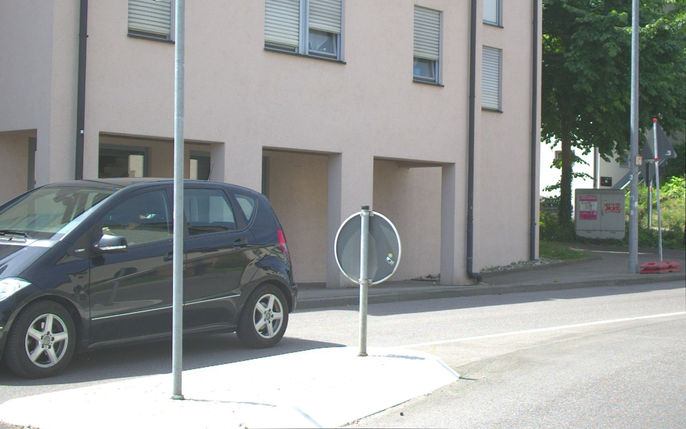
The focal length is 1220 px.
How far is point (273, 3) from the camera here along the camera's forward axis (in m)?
18.9

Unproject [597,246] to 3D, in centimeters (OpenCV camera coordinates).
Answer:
(715, 100, 3413)

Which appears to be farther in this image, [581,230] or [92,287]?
[581,230]

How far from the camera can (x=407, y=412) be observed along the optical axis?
8593 millimetres

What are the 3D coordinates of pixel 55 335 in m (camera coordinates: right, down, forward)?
(-2.20, 0.96, 9.45)

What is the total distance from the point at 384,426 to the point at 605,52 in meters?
22.5

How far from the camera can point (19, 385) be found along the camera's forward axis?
9206mm

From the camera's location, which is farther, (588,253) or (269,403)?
(588,253)

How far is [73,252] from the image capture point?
9.78 m

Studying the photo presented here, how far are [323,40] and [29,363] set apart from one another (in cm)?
1173

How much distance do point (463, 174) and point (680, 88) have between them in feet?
30.1

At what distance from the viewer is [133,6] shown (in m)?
17.0

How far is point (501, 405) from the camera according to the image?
29.1 feet

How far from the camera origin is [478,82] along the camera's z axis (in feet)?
75.0

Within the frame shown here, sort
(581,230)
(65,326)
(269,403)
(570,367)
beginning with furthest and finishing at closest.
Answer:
(581,230)
(570,367)
(65,326)
(269,403)

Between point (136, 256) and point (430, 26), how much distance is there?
41.9 ft

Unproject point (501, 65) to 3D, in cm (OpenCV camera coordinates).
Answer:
(346, -309, 2631)

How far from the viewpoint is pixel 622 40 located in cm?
2847

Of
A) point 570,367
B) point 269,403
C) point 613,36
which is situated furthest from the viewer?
point 613,36

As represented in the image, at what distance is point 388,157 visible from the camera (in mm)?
20977

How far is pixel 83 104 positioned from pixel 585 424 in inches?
397

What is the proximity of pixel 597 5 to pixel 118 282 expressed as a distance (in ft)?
73.5

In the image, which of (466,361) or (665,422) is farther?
(466,361)
